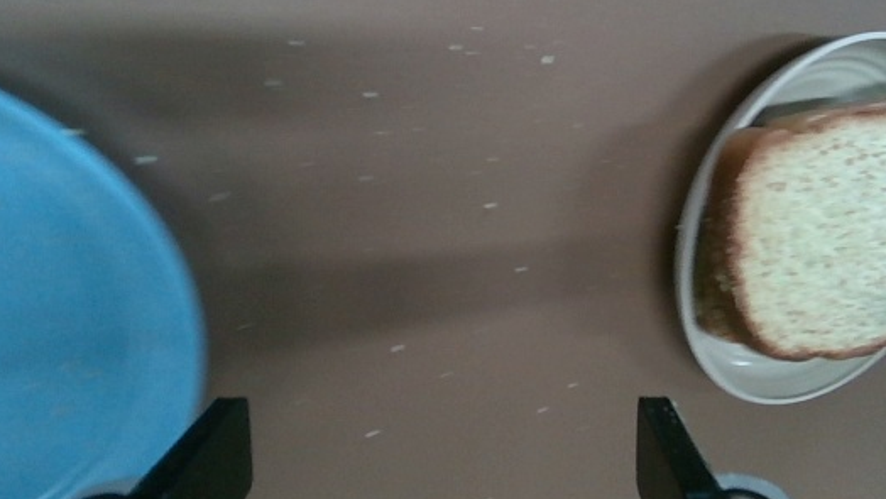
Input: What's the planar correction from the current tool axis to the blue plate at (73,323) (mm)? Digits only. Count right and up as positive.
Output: [-126, +5]
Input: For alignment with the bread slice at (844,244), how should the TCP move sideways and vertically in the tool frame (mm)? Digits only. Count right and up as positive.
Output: [+162, +17]
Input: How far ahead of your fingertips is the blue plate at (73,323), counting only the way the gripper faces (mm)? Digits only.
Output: 49
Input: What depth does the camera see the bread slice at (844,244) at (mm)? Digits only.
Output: 277
